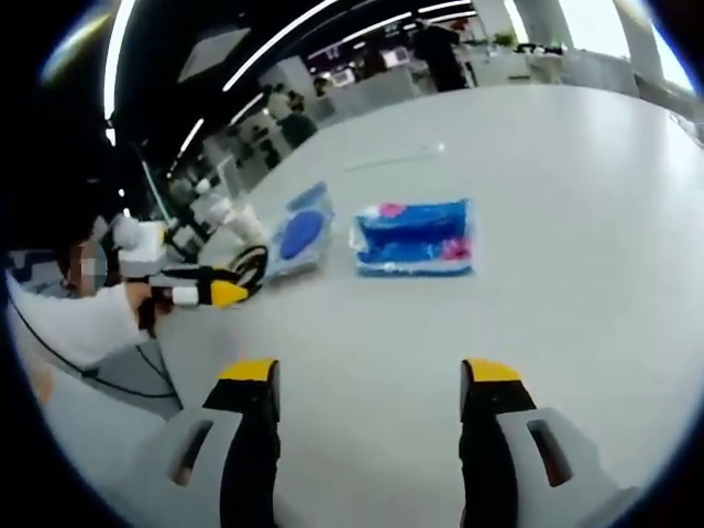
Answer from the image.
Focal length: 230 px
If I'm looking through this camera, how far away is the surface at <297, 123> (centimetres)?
~294 cm.
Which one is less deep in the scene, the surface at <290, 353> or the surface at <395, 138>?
The surface at <290, 353>.
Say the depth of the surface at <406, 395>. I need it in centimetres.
~15 cm.
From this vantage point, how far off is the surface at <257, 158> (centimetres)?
~392 cm.
